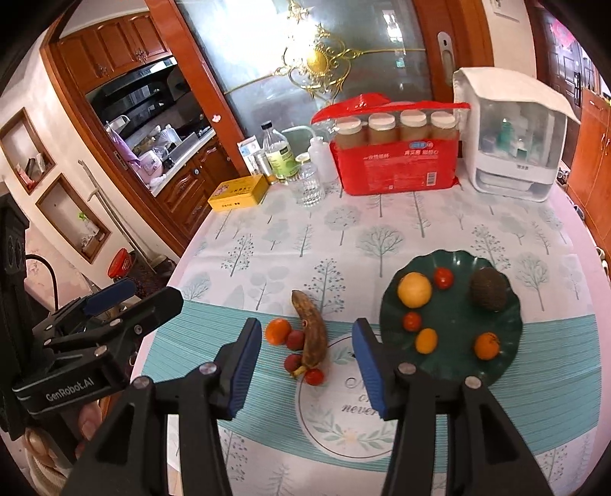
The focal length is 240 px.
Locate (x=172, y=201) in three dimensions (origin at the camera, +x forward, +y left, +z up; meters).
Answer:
(1.321, 0.886, 0.405)

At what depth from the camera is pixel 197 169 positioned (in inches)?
59.70

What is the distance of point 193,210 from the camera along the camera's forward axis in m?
1.504

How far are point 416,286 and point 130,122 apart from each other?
225.0 cm

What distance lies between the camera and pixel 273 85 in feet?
1.751

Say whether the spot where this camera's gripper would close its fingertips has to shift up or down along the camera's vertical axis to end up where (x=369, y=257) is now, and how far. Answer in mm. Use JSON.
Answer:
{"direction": "up", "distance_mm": 46}

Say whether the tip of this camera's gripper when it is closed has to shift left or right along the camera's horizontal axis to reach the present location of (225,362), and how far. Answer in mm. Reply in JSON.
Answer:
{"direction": "left", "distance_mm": 33}

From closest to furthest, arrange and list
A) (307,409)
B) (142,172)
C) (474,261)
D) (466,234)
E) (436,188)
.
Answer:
(307,409), (474,261), (466,234), (436,188), (142,172)

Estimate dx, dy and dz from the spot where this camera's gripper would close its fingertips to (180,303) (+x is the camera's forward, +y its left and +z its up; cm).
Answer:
(0.1, 8.1, 1.1)

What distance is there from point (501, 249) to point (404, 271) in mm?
225

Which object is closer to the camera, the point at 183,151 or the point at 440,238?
the point at 440,238

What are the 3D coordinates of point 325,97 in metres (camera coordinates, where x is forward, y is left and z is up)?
(0.539, -0.053, 0.466)

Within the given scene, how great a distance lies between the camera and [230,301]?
0.473 metres

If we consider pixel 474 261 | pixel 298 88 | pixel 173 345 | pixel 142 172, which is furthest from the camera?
pixel 142 172

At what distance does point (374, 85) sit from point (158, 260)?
1673mm

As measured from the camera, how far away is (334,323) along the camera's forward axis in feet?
1.232

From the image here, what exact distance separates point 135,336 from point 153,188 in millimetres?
1470

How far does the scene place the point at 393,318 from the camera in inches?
13.01

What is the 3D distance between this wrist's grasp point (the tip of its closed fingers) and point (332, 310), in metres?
0.269

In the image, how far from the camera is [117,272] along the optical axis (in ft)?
3.451

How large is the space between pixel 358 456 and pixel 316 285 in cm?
30.7

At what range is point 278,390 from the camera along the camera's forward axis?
330 millimetres

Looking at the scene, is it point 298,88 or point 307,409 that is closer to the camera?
point 307,409

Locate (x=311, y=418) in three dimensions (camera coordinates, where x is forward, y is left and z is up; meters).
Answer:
(0.289, -0.007, -0.231)

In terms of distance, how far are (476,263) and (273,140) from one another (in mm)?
578

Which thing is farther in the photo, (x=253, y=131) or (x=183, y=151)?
(x=183, y=151)

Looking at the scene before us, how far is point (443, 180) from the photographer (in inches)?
17.89
